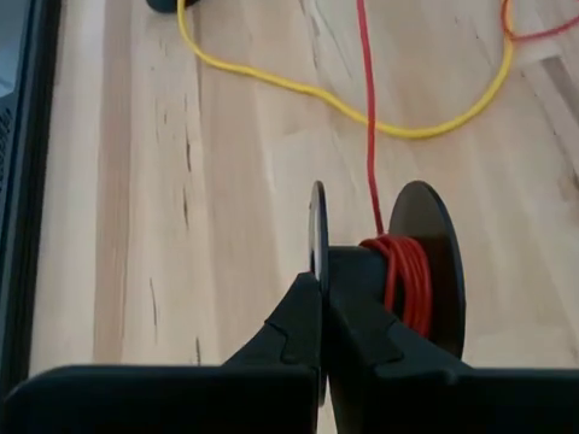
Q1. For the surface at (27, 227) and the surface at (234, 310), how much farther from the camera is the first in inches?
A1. 2.2

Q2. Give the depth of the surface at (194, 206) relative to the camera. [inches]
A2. 10.0

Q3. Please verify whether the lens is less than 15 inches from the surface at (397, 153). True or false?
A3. true

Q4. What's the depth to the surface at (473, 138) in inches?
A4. 8.5

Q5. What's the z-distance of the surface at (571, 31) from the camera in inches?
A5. 8.6

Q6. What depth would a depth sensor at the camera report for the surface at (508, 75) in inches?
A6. 8.7

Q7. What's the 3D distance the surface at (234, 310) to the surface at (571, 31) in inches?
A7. 9.7

